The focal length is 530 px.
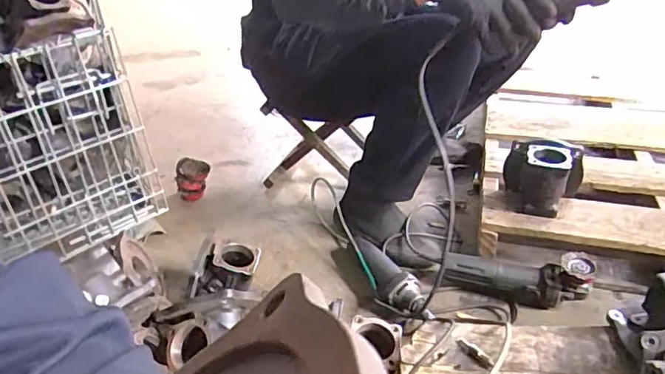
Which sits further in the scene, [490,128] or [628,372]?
[490,128]

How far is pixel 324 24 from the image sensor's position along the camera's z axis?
3.287 feet

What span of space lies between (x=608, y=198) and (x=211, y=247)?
35.88 inches

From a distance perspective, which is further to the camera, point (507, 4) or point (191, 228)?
point (191, 228)

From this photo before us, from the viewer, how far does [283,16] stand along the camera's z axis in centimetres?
103.8

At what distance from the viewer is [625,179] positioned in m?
1.258

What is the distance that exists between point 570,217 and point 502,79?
378 millimetres

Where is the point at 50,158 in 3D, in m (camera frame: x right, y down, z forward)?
(-0.526, -0.053, 0.995)

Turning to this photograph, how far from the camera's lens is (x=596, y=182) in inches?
49.92

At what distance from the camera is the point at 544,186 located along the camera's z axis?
1.060m

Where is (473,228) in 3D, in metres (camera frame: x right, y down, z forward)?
(0.318, 0.094, 1.204)

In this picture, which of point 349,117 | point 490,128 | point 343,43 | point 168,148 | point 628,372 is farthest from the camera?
point 168,148

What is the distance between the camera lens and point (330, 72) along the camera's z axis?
1.093 meters

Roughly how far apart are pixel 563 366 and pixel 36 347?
71.7 centimetres

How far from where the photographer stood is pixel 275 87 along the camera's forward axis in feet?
3.990

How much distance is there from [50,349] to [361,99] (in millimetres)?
924

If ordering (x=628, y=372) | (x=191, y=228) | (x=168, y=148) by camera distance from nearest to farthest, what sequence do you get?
(x=628, y=372)
(x=191, y=228)
(x=168, y=148)

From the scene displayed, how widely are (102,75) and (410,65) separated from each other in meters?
0.579

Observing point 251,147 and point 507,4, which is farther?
point 251,147

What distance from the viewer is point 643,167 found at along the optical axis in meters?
1.327

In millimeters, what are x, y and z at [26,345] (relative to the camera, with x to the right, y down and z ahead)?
(-144, 75, 252)

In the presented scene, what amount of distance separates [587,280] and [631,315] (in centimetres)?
17.3

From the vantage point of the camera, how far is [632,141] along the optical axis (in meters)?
1.447
